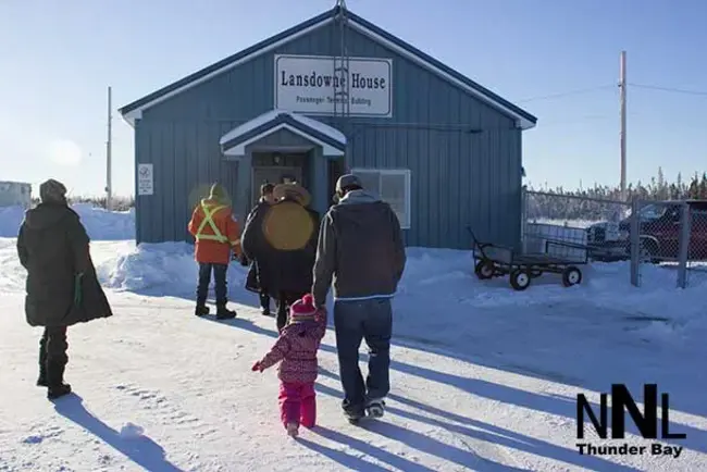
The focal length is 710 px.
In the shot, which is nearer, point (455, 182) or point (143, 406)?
point (143, 406)

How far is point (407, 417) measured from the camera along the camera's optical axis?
18.2 feet

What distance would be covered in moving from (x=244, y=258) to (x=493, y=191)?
10432mm

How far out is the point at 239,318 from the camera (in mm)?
9922

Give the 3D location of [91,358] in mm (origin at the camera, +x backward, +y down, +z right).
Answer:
(-7477, 1288, -2753)

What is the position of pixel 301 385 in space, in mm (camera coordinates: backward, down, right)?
(-5203, 1095, -378)

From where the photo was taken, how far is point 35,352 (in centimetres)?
774

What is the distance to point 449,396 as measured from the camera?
20.2ft

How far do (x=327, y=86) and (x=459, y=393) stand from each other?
11695 mm

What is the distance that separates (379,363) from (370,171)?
11896 mm

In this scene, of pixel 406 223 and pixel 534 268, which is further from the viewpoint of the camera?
pixel 406 223

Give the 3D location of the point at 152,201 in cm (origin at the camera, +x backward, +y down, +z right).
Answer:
(-1597, -77, -451)

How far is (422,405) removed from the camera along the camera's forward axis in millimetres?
5871

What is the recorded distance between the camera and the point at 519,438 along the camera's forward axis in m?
5.05

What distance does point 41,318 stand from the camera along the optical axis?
19.5ft

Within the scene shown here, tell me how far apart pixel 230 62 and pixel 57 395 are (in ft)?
37.9

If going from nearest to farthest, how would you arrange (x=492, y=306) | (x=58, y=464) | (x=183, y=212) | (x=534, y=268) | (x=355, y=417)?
(x=58, y=464), (x=355, y=417), (x=492, y=306), (x=534, y=268), (x=183, y=212)

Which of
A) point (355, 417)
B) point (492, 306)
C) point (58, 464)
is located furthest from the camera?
point (492, 306)

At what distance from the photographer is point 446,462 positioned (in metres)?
4.59

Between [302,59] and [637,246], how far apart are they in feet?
28.1

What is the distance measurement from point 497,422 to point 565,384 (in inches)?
53.6

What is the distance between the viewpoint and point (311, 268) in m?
7.04
